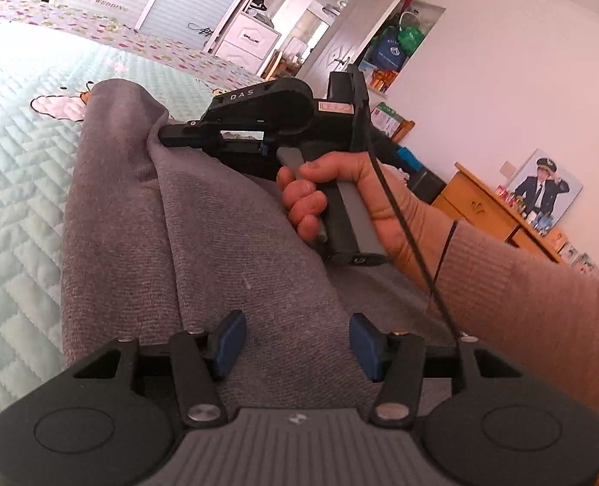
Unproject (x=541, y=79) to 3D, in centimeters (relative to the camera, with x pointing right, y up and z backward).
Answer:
(159.4, 107.4, -143.1)

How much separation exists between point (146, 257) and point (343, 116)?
182 mm

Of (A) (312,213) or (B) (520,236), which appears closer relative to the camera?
(A) (312,213)

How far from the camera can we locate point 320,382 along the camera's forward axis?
133mm

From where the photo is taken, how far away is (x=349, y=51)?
2340 mm

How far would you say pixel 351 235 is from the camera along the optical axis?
224 millimetres

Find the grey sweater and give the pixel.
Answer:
(216, 217)

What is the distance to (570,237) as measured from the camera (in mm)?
1308

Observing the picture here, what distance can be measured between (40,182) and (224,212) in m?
0.118

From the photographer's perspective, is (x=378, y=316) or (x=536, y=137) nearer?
(x=378, y=316)

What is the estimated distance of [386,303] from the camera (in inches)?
9.54

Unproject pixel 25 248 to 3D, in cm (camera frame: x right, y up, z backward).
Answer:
(-12.6, -0.3, -10.6)

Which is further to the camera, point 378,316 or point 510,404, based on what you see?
point 378,316

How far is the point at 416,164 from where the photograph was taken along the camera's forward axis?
195.3cm

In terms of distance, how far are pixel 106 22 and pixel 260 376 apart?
1155 mm

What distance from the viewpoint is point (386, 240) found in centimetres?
23.4

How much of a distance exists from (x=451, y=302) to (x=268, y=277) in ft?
0.469

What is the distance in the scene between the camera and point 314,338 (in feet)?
0.495
